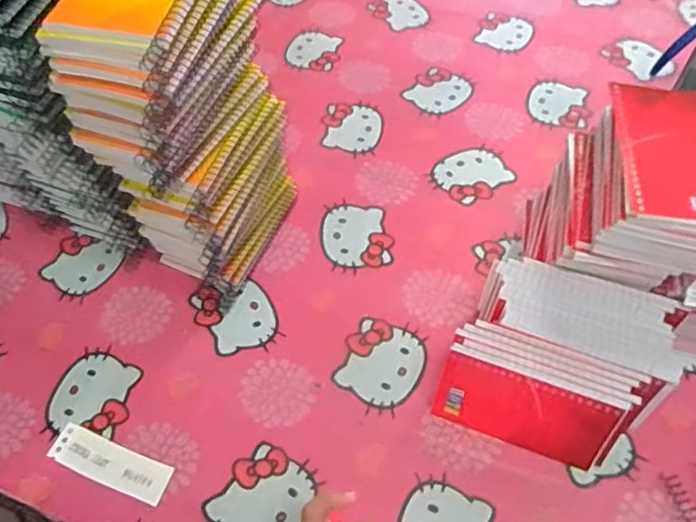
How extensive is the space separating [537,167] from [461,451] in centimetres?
33.1

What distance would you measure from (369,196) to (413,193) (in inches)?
1.90

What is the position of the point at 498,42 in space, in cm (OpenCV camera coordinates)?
(19.8, -28.8, 79.3)

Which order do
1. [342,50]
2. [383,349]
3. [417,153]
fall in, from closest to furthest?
[383,349] → [417,153] → [342,50]

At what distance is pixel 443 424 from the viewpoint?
512mm

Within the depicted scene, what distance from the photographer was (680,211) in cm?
42.5

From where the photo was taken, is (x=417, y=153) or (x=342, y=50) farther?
(x=342, y=50)

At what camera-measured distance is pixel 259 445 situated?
503 millimetres

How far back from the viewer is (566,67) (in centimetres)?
76.7

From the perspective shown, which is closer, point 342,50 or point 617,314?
point 617,314

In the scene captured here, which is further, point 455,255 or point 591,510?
point 455,255

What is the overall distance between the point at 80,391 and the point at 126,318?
0.08 metres

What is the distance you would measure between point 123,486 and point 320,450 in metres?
0.16

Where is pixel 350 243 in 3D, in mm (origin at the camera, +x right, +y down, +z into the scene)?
(2, -18, 616)

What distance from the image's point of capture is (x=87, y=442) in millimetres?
504

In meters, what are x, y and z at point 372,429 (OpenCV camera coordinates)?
(0.020, 0.142, 0.509)

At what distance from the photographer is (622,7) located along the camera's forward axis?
0.84 metres

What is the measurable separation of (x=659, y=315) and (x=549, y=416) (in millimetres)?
120

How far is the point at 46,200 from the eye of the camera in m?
0.59

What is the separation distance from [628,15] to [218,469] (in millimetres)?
780

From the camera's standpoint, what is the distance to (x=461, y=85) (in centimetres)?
74.8

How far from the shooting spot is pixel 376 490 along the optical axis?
0.48 m

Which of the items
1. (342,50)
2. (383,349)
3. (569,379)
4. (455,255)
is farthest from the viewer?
(342,50)
